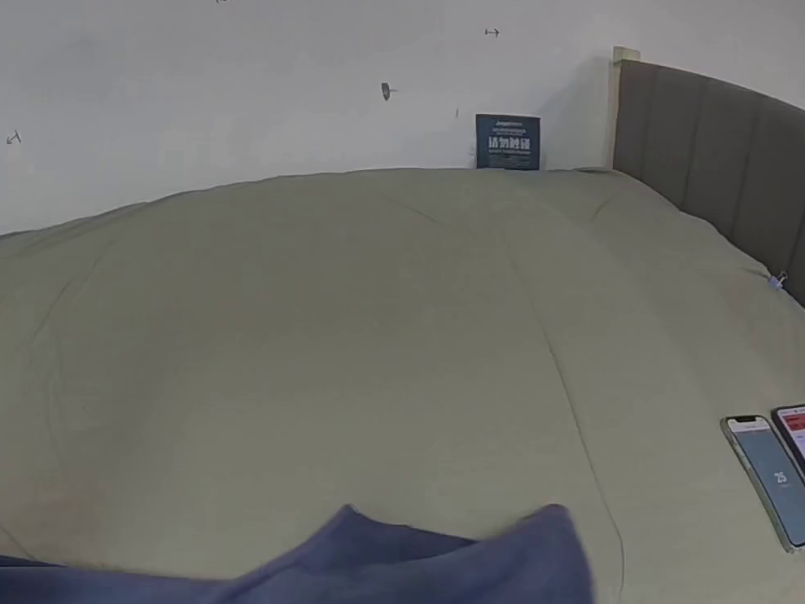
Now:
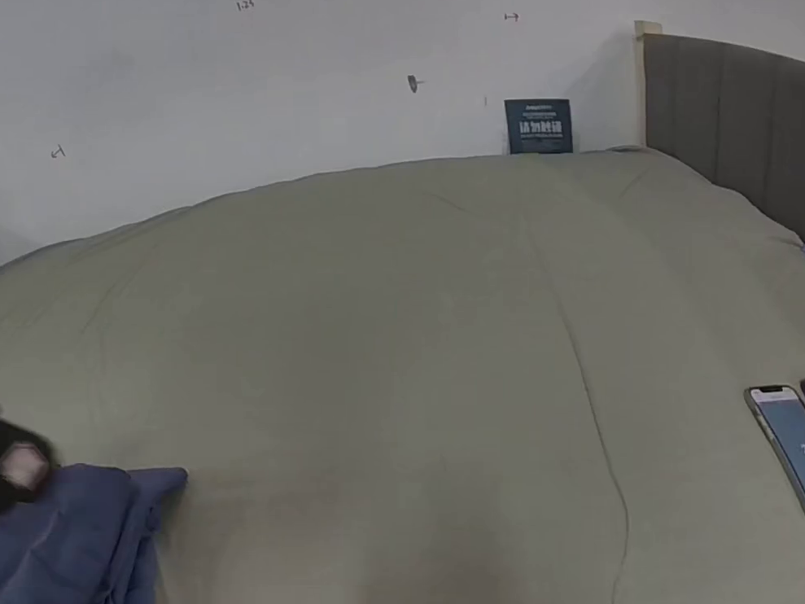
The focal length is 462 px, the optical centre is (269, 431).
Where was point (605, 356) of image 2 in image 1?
[590, 383]
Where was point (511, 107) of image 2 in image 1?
[482, 121]
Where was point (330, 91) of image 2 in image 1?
[302, 93]
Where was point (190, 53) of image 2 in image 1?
[161, 44]
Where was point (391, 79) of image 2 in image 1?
[362, 86]
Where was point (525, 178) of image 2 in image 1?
[496, 194]
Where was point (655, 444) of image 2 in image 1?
[643, 474]
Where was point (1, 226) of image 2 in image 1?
out of view
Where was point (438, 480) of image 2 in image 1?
[436, 511]
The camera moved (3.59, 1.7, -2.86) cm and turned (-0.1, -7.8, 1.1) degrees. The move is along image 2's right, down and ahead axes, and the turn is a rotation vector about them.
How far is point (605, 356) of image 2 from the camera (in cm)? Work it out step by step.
Same point in image 1: (590, 383)
Lens distortion: too large to triangulate
Estimated depth ≈ 33.9 cm
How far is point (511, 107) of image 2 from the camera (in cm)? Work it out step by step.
Same point in image 1: (482, 121)
Lens distortion: too large to triangulate
Estimated depth ≈ 83.4 cm
